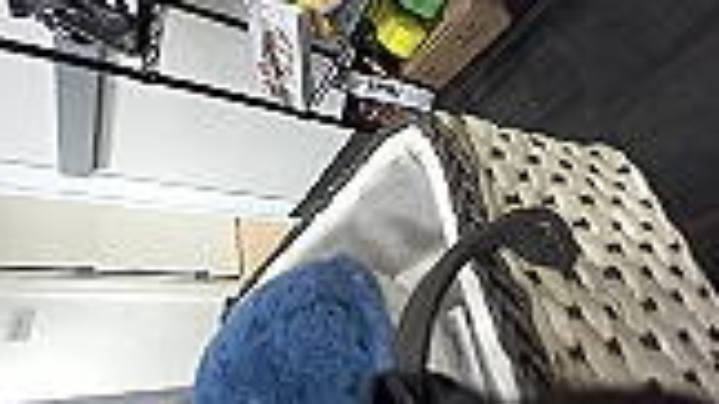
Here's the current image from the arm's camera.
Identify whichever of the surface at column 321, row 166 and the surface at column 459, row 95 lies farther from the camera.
The surface at column 321, row 166.
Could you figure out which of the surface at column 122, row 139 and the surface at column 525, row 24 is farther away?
The surface at column 122, row 139.
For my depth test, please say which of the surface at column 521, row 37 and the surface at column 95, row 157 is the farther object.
The surface at column 95, row 157.
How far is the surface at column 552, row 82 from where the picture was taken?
1.11 meters.
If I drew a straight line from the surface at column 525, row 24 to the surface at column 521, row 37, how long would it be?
0.04 meters.
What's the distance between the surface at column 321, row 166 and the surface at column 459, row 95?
1.12 meters.
